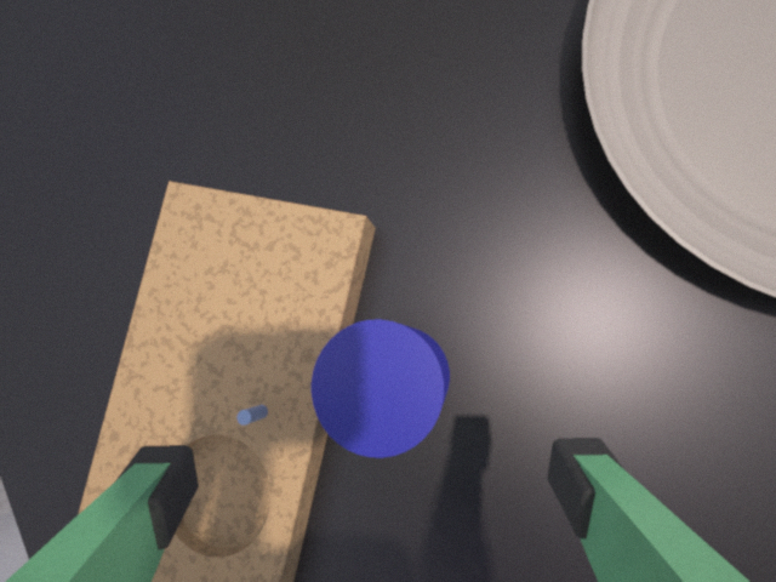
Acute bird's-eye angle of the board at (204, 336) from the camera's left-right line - 77 degrees
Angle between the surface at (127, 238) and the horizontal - 0 degrees
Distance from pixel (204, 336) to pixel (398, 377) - 80 millimeters
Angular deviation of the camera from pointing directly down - 12 degrees
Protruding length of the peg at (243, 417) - 12 millimeters
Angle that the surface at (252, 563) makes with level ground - 0 degrees
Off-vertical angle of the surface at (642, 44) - 74 degrees
